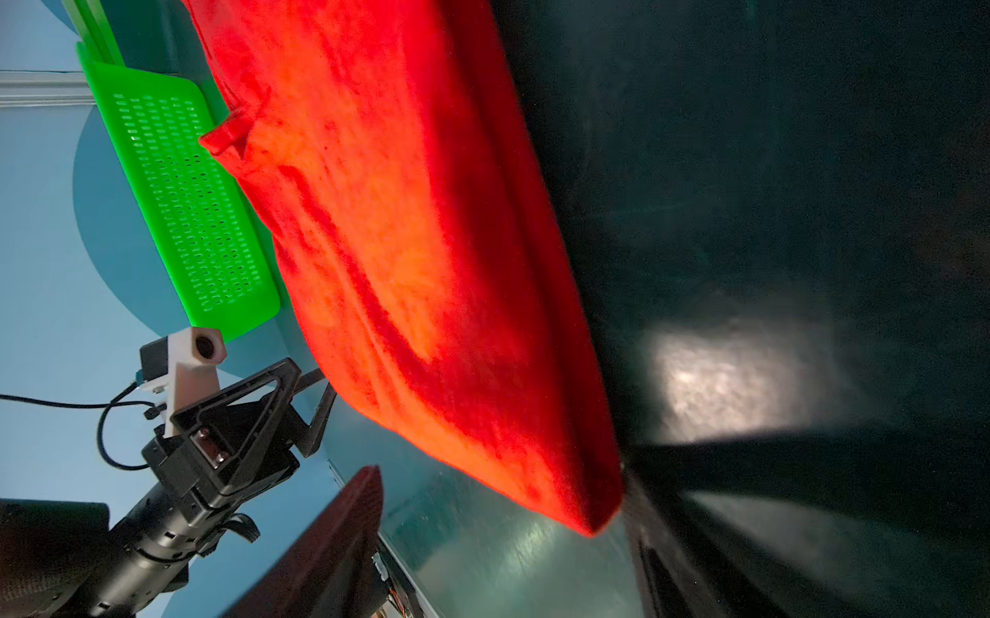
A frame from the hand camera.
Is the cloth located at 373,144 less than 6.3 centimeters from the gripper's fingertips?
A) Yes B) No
B)
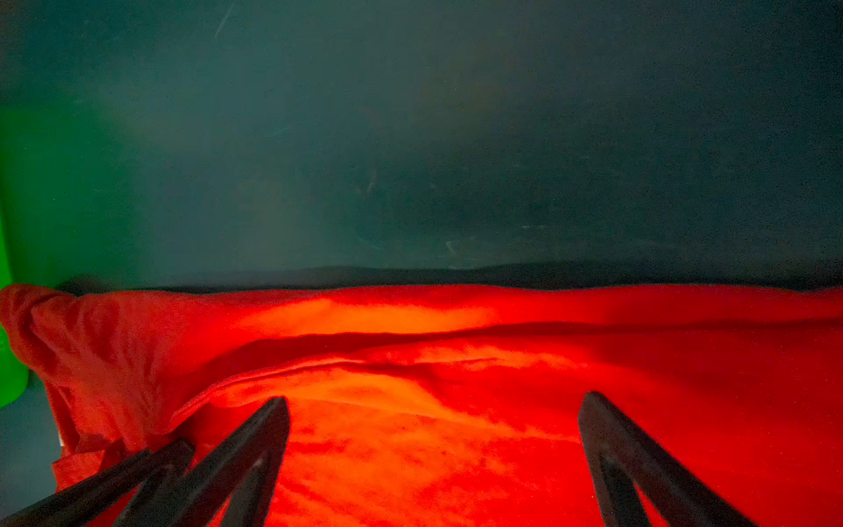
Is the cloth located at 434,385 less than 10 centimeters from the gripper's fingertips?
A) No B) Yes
B)
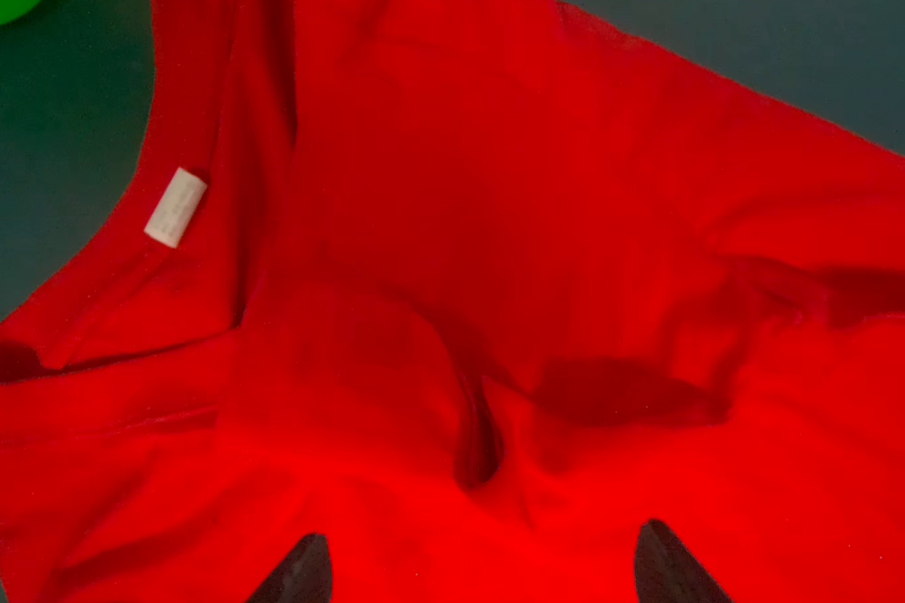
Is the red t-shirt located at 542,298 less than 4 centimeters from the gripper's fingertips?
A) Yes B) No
B)
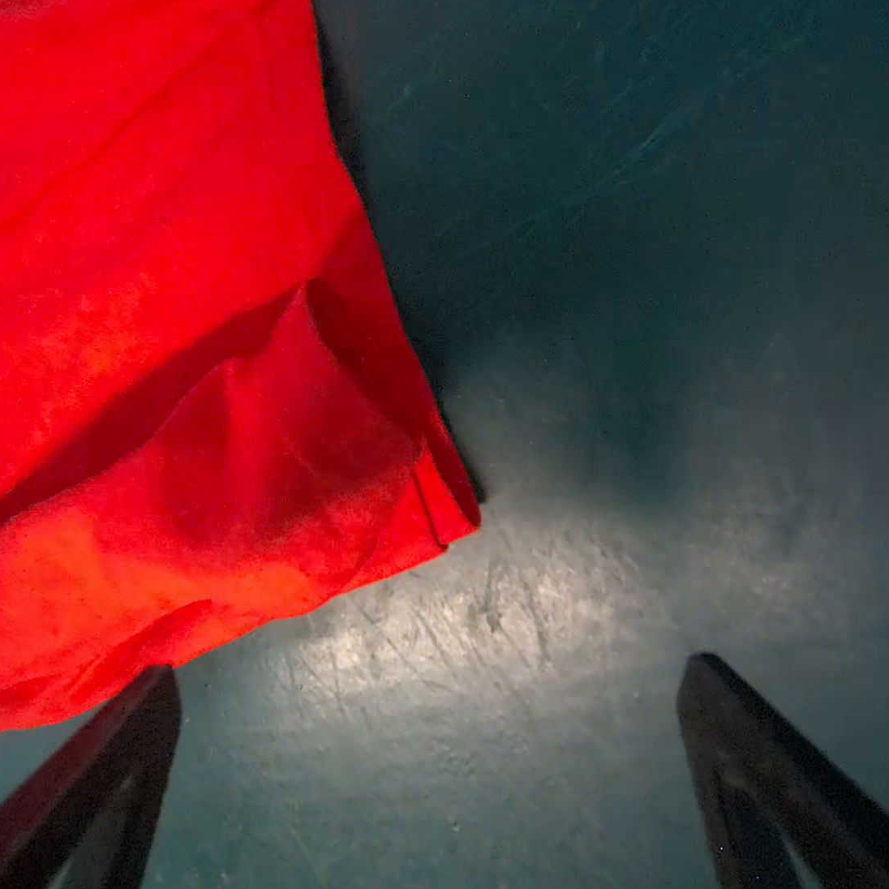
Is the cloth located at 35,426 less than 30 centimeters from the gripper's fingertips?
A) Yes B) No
A)
